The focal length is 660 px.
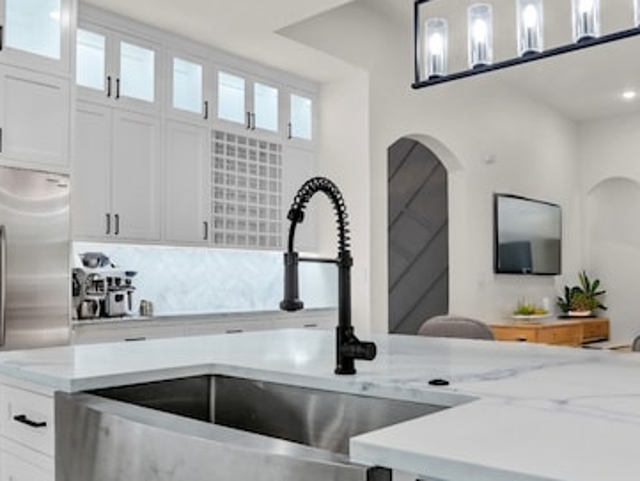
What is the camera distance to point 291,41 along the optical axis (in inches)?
188

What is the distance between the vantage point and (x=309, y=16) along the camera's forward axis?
14.5ft

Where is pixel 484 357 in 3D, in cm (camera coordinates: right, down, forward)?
(47, 33, 185)

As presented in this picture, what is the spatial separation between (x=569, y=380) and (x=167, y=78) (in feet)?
12.6

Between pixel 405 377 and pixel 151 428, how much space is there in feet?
1.95

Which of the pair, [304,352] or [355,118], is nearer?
[304,352]

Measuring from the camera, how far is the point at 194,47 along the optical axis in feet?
15.8

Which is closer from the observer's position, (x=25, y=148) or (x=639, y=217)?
(x=25, y=148)

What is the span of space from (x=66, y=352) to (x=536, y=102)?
660 centimetres

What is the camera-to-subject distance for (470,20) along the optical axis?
255 cm

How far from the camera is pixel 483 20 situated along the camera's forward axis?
2524 mm

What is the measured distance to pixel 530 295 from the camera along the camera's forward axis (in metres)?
7.35

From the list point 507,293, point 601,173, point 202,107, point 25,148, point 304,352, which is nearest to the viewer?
point 304,352

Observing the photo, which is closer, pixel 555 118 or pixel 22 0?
pixel 22 0

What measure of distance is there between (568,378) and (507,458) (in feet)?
2.39

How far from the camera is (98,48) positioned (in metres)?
4.29

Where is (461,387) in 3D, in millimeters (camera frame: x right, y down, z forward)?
(294, 306, 1350)

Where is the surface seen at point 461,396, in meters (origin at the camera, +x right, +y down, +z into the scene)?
(0.28, 0.30, 1.27)

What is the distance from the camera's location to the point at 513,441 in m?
0.90

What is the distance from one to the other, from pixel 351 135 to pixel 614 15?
2.18m

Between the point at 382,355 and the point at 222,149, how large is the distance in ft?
10.9

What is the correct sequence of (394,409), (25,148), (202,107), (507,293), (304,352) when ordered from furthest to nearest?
(507,293) → (202,107) → (25,148) → (304,352) → (394,409)

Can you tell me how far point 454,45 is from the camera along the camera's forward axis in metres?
6.10
